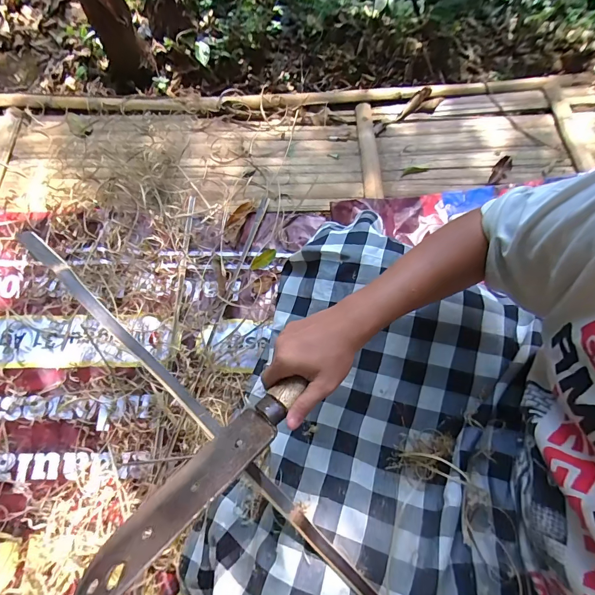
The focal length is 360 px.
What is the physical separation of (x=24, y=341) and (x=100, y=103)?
61.0 centimetres

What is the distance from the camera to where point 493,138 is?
2.773 ft

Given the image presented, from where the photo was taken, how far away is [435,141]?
0.855 m

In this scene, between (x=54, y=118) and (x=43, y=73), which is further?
(x=43, y=73)

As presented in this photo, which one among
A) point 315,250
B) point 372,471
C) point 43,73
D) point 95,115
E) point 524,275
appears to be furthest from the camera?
point 43,73

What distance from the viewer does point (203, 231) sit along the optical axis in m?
0.753

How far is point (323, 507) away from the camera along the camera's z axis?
1.331 ft

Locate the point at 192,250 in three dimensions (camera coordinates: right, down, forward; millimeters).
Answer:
(-217, -96, 733)

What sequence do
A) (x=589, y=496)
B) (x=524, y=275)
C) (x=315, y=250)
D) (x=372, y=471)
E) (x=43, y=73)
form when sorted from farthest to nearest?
(x=43, y=73) → (x=315, y=250) → (x=372, y=471) → (x=524, y=275) → (x=589, y=496)

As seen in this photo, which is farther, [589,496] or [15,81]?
[15,81]

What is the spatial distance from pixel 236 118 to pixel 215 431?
767mm

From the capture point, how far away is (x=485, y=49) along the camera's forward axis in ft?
5.308

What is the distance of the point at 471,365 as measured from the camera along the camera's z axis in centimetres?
46.8

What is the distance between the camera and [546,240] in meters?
0.302

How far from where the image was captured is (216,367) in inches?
24.94

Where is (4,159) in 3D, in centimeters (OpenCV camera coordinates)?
(-68.8, -32.4, 83.7)

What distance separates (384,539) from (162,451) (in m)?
0.365

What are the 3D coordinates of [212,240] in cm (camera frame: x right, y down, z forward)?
(-17.7, -11.9, 74.1)

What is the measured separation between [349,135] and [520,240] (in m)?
0.638

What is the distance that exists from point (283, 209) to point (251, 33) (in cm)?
129.5

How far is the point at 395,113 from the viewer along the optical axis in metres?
0.886

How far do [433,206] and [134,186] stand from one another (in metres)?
0.663
